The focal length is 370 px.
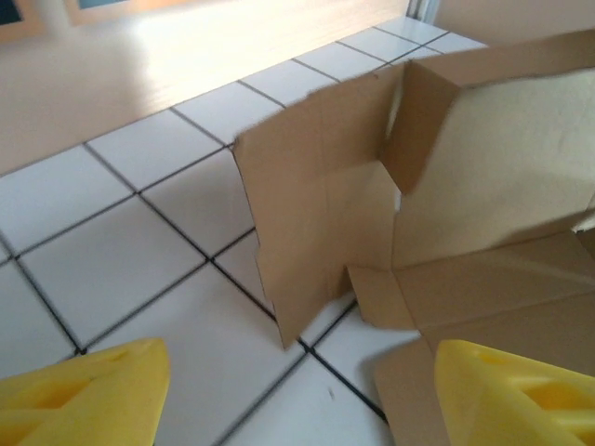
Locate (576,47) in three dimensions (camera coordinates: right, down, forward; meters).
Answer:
(0.136, -0.086, 0.177)

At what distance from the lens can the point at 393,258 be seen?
26.1 cm

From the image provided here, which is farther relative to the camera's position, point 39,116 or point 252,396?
point 39,116

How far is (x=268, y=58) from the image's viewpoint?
483 millimetres

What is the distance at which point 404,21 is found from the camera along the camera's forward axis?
0.649 m

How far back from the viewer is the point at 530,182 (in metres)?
0.247

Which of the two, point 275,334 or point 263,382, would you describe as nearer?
point 263,382

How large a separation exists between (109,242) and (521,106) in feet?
0.955

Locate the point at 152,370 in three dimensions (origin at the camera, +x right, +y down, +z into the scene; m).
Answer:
(-0.033, 0.034, 0.085)

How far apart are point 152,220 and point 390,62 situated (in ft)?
1.357

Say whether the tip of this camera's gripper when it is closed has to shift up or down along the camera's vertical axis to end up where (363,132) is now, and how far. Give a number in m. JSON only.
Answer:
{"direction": "up", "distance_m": 0.081}

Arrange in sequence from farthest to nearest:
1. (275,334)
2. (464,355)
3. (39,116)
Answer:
(39,116) → (275,334) → (464,355)

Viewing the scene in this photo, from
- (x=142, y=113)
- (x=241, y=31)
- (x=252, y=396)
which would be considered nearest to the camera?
(x=252, y=396)

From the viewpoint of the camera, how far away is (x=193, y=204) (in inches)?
12.32

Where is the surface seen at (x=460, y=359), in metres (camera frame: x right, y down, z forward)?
(0.037, 0.030, 0.081)

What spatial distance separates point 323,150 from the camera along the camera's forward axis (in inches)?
7.02

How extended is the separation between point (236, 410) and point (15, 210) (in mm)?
244

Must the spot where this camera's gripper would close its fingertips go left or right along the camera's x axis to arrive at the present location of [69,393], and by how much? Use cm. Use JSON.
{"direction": "left", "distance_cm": 4.6}

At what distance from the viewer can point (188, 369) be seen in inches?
8.68

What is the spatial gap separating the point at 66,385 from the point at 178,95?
395 mm

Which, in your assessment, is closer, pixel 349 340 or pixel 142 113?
pixel 349 340

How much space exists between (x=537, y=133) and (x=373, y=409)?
191mm

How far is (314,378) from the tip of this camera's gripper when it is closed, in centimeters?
14.1

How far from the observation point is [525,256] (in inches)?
11.16

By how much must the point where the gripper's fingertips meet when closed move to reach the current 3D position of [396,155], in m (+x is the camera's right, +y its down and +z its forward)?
(0.050, -0.069, 0.092)

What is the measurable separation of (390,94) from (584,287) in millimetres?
218

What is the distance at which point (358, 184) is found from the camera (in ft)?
0.670
